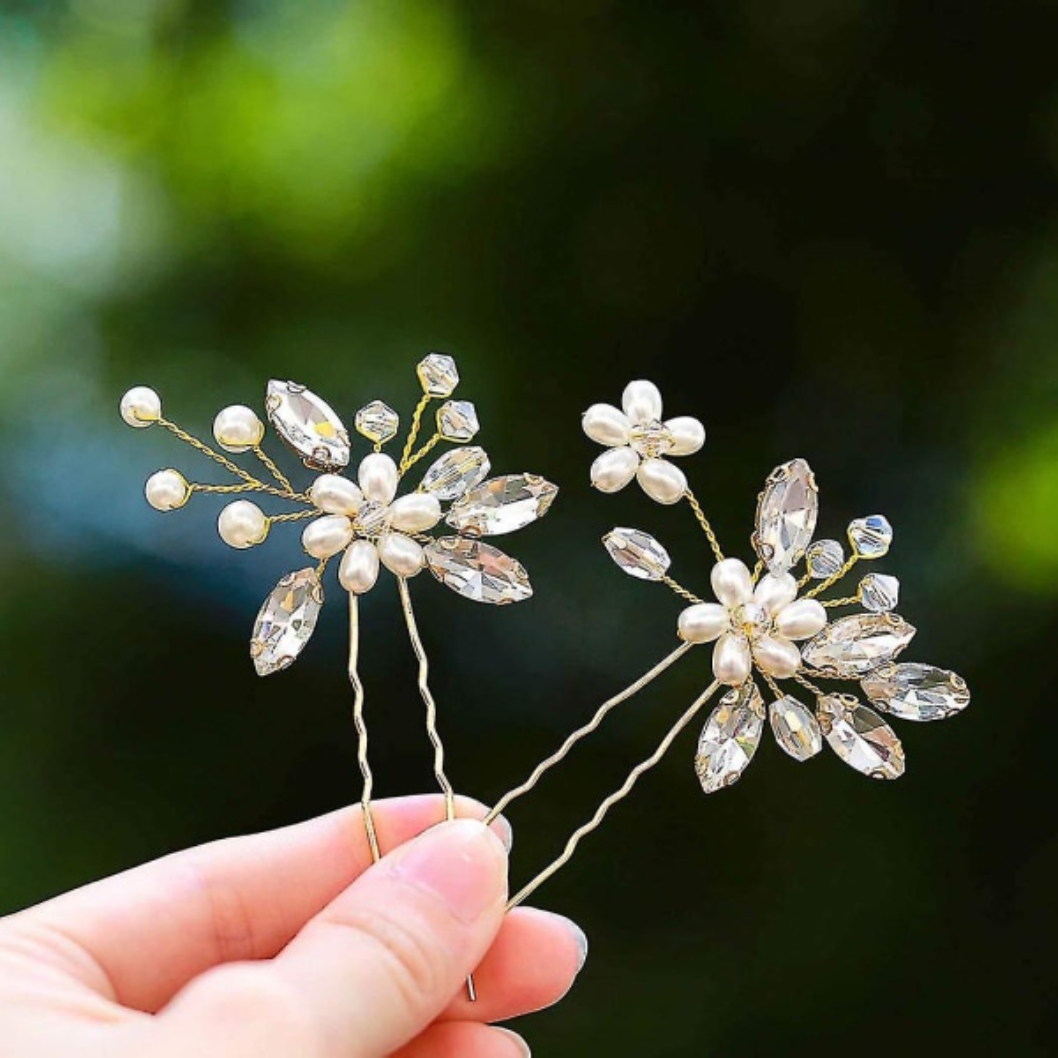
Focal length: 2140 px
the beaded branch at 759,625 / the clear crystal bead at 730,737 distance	1.6 centimeters
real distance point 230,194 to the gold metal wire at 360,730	13.6 centimeters
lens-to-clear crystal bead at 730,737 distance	27.7 centimeters
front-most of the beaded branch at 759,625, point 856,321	the beaded branch at 759,625
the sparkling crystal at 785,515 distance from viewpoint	27.5 centimeters
